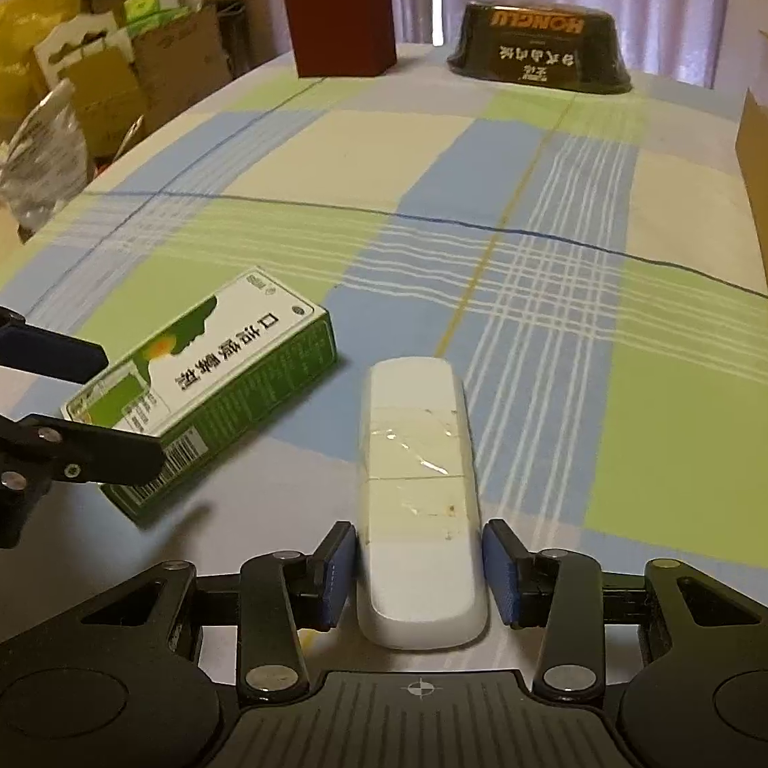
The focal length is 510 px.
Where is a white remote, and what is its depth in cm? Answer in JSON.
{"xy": [423, 585], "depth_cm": 13.1}
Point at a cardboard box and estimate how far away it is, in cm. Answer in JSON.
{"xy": [204, 379], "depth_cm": 18.2}
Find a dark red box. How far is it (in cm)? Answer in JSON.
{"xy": [336, 5], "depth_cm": 41.6}
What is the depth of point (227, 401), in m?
0.185
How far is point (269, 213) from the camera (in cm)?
31.0
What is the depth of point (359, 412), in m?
0.205
